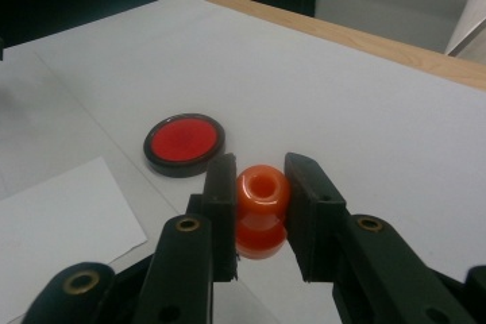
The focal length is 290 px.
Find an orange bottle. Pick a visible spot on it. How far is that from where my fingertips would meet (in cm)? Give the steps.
Where the fingertips would meet: pixel (257, 178), depth ≈ 11.2 cm
Orange bottle: pixel (263, 188), depth ≈ 9.6 cm
Forward = object depth - fingertip depth = 9.6 - 11.2 = -1.6 cm
Right of the fingertips ≈ 0.1 cm
Down from the fingertips ≈ 0.2 cm
Distance = √(forward² + right² + down²) = √((-1.6)² + 0.1² + 0.2²) = 1.6 cm
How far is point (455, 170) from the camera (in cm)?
21.8
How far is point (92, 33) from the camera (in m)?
0.463
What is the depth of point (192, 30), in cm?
44.4
